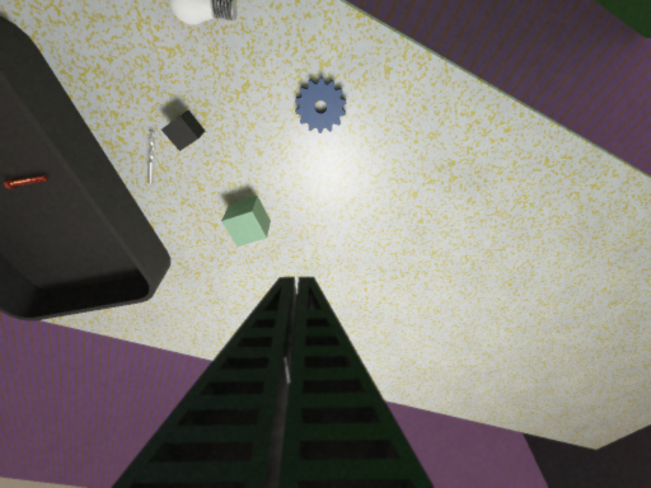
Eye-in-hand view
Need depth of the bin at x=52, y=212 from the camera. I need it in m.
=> 0.381 metres
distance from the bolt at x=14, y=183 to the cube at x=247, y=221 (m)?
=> 0.255 metres
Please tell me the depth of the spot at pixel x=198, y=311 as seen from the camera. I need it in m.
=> 0.490 metres
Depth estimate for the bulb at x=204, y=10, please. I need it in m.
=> 0.252 metres
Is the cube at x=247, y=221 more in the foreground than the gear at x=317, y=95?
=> no
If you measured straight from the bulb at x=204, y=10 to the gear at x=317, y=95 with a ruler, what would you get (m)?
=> 0.110 metres
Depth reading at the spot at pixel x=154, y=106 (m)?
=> 0.316 metres
